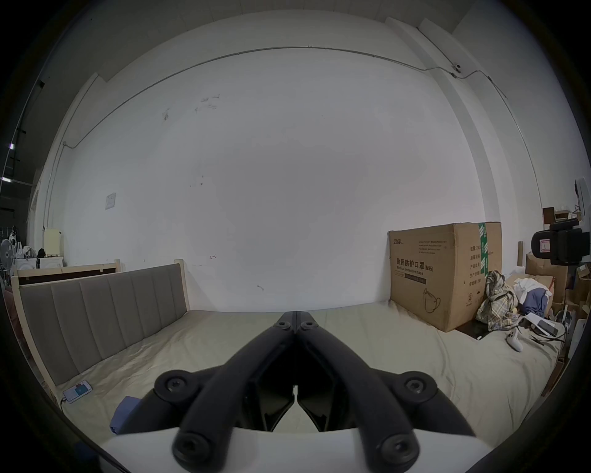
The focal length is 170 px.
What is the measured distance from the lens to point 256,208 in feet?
3.774

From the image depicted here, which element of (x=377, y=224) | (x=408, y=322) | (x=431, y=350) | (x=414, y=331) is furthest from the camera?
(x=377, y=224)

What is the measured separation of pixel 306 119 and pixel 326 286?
1267mm

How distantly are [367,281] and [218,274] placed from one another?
104.6cm

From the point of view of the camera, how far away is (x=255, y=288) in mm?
1135

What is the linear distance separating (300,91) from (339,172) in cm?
86.8

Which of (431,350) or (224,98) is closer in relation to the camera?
(431,350)

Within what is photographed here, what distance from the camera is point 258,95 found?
1181mm

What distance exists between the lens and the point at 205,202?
115.5 centimetres

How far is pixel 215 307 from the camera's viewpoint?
3.706ft

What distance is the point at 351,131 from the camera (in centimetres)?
116.1

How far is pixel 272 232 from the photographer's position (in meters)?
1.145

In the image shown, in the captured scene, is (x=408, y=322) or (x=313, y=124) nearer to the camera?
(x=408, y=322)

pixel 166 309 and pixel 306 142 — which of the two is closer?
pixel 166 309

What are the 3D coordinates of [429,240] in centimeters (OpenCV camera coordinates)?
(67.2, 1.9, 71.0)

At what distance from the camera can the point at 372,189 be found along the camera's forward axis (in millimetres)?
1147

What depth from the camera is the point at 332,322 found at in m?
0.880

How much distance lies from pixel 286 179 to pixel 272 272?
640 mm

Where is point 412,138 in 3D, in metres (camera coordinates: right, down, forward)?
(1.027, -0.875, 1.153)

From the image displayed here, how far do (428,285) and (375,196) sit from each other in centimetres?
70.2

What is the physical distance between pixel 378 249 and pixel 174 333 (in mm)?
1385

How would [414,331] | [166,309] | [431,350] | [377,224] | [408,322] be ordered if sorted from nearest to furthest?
[431,350]
[414,331]
[408,322]
[166,309]
[377,224]

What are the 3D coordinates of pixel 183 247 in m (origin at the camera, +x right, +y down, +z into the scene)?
(-0.853, 0.080, 1.145)
